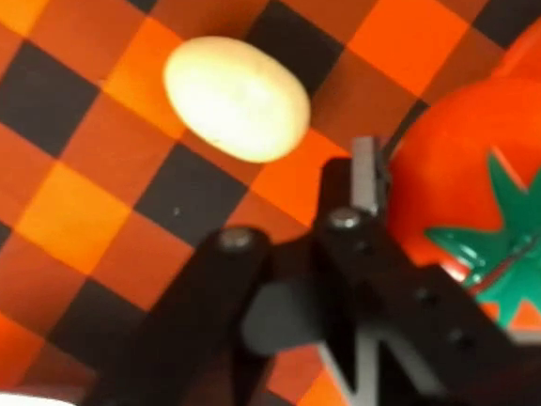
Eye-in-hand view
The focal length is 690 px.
If the egg near (239, 98) were nudged slightly to the right in the image, would the gap between it and the tomato plush toy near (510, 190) in the photo shrink? Answer: yes
Which way should a wrist camera swing, right or left, to re-center its view from the tomato plush toy to the egg near (239, 98)? Answer: left
When a scanner sweeps this picture from top to bottom, does it reach the tomato plush toy earlier than the egg near (239, 98)? Answer: no
Suppose one were moved onto the camera's line of sight to the other, both keeping their distances. Which of the tomato plush toy or the egg near (239, 98) would do the blocking? Answer: the tomato plush toy
If this scene were split into depth-ordered layers for compositing, would the layer for the egg near (239, 98) sit below the layer for the tomato plush toy? Answer: yes
